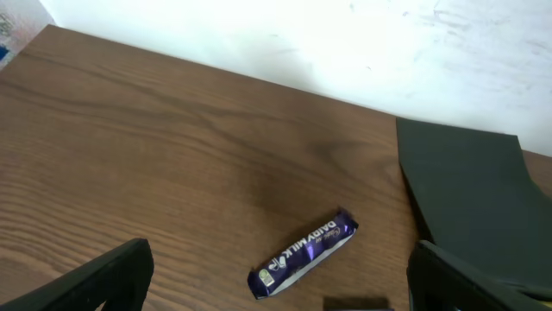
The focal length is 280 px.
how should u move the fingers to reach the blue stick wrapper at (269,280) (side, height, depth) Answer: 0.009 m left, 0.183 m down and 0.143 m forward.
